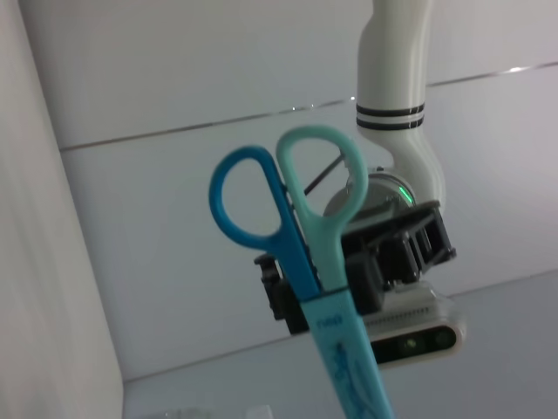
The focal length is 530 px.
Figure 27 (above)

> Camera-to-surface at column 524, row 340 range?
82.0 centimetres.
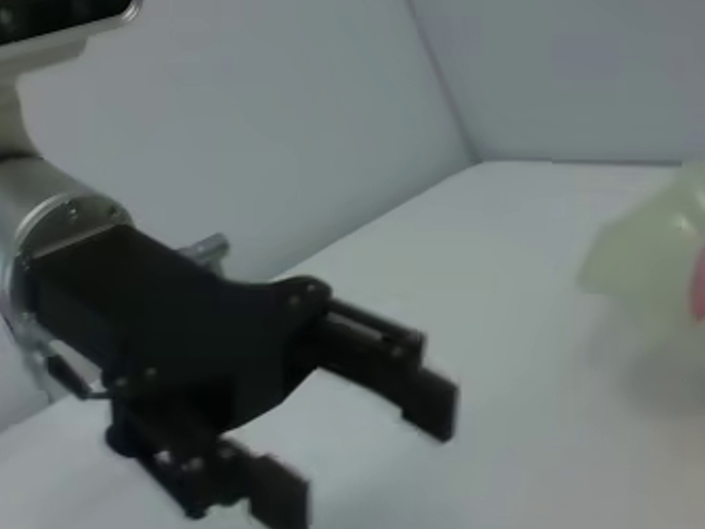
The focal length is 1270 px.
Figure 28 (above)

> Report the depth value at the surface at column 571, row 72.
85.0 centimetres.
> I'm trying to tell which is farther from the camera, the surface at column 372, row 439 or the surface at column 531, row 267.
The surface at column 531, row 267.
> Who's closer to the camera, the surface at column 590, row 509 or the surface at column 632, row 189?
The surface at column 590, row 509.
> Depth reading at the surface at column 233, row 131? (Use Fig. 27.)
77.9 centimetres.
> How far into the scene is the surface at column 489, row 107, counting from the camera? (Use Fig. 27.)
86.7 centimetres.
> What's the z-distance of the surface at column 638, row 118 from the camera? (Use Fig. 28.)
81.4 centimetres.
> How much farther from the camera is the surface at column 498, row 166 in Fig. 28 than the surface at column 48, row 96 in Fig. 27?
26.9 centimetres.
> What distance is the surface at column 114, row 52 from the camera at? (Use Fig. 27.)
70.9 centimetres.
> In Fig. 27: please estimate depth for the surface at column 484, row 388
73.6 centimetres.
